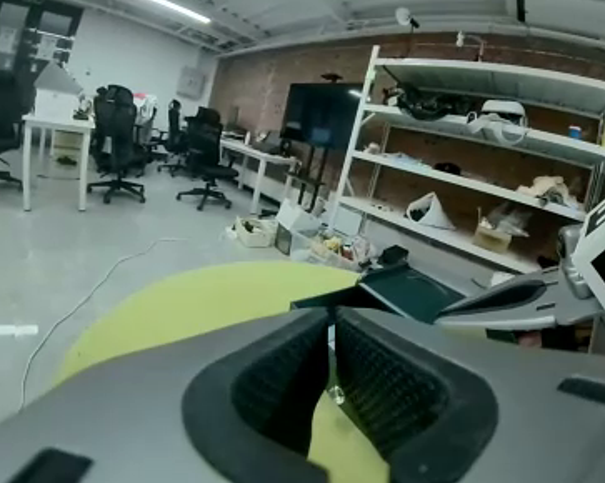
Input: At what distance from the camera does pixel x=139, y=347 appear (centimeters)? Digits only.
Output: 27.2
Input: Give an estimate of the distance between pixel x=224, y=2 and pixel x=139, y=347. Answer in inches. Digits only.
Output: 191.1
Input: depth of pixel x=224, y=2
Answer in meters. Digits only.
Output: 2.905
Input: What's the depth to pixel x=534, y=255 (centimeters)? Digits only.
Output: 163.7
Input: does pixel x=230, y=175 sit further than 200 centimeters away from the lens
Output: Yes
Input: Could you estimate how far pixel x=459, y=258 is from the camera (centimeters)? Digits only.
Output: 221.5
